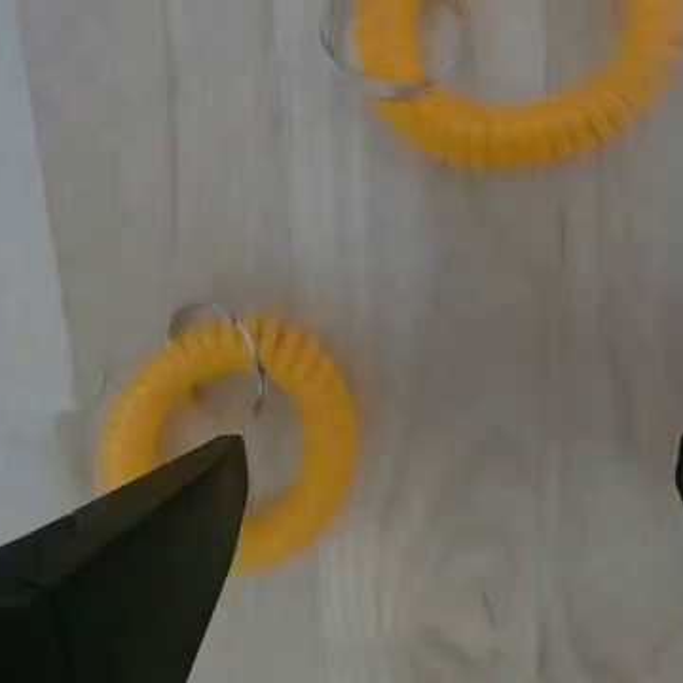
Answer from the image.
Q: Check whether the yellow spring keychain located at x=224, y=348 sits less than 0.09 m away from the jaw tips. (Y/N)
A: Y
